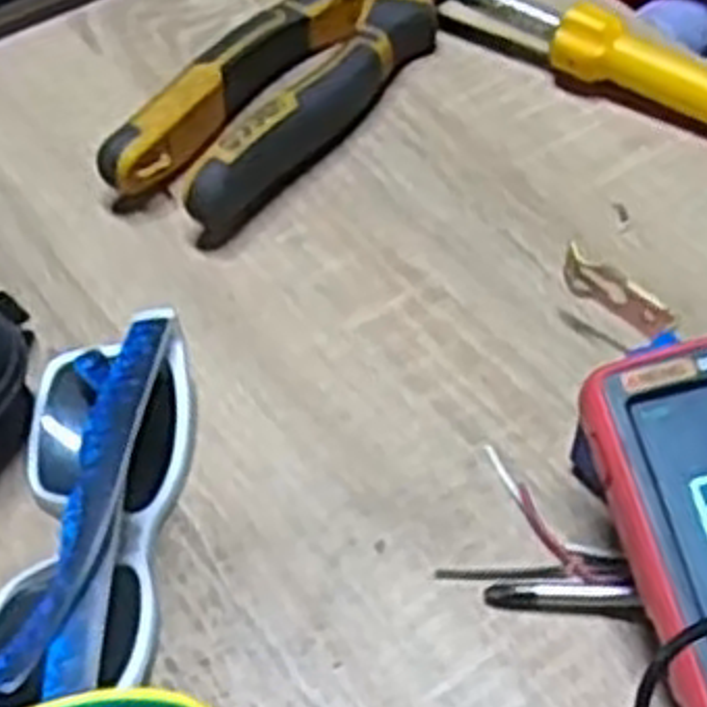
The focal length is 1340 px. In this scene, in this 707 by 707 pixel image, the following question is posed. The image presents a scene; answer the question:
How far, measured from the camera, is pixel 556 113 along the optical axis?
52.5 cm

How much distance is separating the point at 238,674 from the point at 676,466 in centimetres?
13.3

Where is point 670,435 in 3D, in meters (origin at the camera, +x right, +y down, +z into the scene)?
(0.084, 0.022, 0.352)

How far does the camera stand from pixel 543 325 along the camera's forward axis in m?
0.451

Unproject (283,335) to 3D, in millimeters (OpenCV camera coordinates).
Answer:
(-23, -6, 457)

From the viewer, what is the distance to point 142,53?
0.570 meters

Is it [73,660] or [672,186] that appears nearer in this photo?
[73,660]

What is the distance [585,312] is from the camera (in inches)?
17.81

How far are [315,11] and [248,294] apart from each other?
0.459ft

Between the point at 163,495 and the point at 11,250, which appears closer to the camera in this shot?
the point at 163,495

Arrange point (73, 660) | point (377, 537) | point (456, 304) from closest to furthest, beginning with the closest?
point (73, 660), point (377, 537), point (456, 304)

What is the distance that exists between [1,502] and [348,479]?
0.107 meters

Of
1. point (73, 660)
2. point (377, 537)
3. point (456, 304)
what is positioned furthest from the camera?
point (456, 304)

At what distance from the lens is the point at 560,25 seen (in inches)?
20.39

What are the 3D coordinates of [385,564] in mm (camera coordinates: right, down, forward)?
(10, 62, 392)

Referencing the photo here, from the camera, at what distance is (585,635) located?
0.376 metres

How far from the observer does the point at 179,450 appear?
0.420m

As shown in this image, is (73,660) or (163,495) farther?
(163,495)

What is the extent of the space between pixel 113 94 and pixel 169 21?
0.166ft

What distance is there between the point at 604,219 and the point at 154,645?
221mm

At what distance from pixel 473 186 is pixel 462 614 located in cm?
18.1

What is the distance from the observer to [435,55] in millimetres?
549

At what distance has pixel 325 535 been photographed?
0.401m
